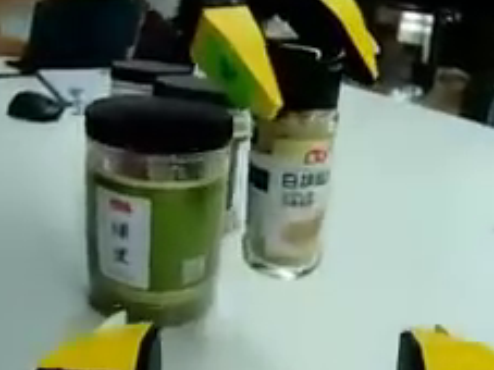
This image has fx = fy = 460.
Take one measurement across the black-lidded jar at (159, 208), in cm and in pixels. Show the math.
True size ≈ 7.7 cm
Opposite edges: (85, 208), (225, 208)
Size in pixels = 225 - 85 = 140 px
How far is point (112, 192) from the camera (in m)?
0.220
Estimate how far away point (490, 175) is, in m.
0.648
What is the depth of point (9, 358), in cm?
18.5
